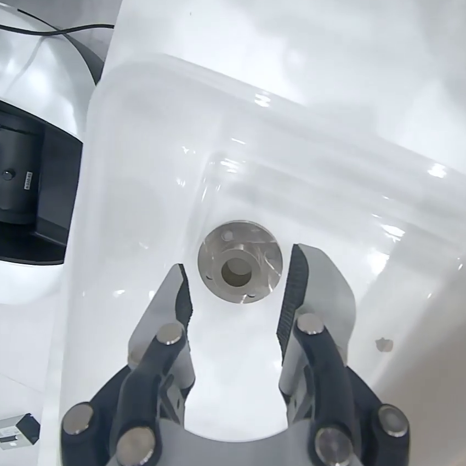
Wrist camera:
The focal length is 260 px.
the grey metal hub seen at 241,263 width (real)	0.055 metres
